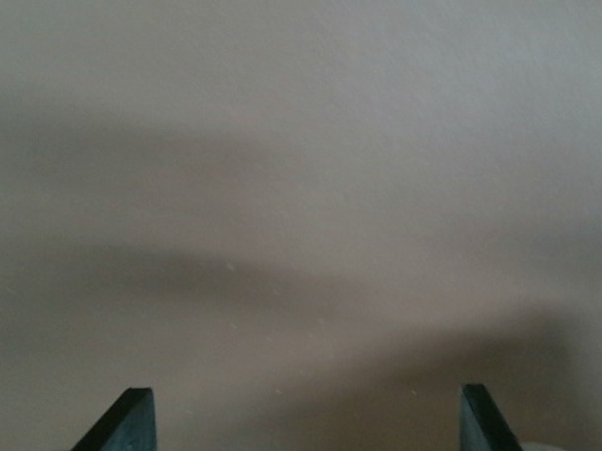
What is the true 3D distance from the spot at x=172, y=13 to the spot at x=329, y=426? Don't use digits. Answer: ten inches
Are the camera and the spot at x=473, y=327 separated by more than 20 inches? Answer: no
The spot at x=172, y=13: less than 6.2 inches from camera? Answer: no
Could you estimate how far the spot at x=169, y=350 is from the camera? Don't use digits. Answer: twelve inches
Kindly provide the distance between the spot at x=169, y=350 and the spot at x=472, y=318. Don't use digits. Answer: seven inches
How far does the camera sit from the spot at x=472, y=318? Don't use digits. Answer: twelve inches
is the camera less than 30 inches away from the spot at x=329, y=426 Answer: yes
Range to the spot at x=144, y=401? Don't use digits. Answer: six inches
